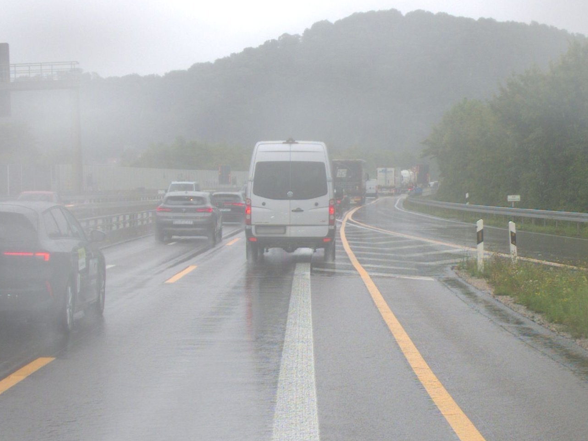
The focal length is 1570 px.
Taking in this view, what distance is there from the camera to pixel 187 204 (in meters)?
45.5

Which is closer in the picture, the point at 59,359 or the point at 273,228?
the point at 59,359

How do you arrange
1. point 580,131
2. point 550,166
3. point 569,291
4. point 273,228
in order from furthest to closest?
point 550,166 → point 580,131 → point 273,228 → point 569,291

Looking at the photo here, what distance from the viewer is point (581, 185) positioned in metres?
71.1

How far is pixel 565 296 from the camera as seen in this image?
20600mm

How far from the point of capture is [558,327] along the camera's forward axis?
728 inches

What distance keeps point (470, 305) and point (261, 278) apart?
40.2 ft

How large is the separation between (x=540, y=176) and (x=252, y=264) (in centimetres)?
4662

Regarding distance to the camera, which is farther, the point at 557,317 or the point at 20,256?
the point at 557,317

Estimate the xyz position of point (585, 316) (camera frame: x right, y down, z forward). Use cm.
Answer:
(337, 110, 1812)

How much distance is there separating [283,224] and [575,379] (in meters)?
20.4

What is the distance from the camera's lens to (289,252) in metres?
33.3

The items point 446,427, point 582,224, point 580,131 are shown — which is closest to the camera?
point 446,427

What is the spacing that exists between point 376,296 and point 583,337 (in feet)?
20.6

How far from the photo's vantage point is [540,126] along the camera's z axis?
79.9 meters

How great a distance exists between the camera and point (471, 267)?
106 ft

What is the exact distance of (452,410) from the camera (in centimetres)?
1116

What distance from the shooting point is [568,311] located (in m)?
19.4

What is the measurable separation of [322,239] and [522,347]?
1759 cm

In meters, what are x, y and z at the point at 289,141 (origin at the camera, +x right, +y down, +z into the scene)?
(-0.08, -1.67, 33.34)

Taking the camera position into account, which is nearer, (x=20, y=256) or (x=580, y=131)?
(x=20, y=256)

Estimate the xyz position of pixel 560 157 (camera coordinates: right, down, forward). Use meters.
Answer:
(12.52, -2.96, 73.66)

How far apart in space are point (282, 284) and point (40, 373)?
18.0 metres
